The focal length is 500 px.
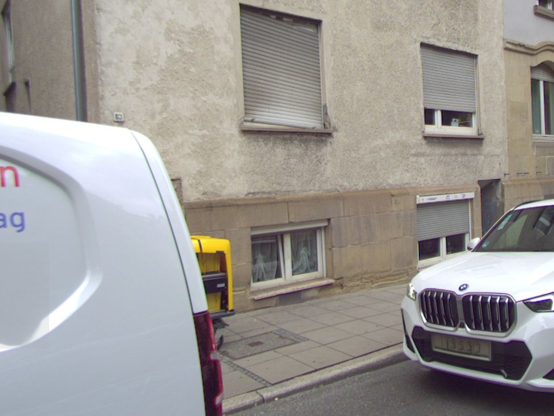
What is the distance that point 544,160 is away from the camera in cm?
1153

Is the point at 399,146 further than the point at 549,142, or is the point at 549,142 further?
the point at 549,142

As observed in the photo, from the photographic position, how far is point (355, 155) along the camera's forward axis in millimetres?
8145

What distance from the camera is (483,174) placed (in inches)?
397

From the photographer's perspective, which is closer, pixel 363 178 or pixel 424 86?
pixel 363 178

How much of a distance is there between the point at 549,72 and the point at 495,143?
359 centimetres

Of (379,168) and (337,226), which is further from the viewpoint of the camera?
(379,168)

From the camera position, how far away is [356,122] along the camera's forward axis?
8114 millimetres

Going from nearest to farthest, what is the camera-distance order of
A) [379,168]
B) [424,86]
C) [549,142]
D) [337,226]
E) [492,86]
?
[337,226] → [379,168] → [424,86] → [492,86] → [549,142]

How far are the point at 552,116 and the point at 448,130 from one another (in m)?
5.17

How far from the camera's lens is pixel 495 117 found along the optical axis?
10349mm

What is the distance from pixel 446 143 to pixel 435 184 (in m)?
0.86

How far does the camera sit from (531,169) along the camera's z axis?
1120 centimetres

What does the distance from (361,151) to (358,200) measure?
814mm

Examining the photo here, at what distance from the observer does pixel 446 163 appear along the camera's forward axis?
30.8 ft

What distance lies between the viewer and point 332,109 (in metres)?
7.82

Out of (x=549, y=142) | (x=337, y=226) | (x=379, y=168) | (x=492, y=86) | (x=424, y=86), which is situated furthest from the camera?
(x=549, y=142)

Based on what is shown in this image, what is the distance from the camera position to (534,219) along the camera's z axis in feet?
18.7

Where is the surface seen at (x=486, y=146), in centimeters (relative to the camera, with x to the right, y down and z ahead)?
(448, -126, 1014)

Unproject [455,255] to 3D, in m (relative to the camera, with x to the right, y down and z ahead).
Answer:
(1.80, 0.45, 4.82)

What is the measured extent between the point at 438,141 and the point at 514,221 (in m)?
3.67

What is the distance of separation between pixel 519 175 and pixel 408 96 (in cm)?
404

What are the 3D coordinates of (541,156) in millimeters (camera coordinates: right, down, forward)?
(6447, -1184, 11457)
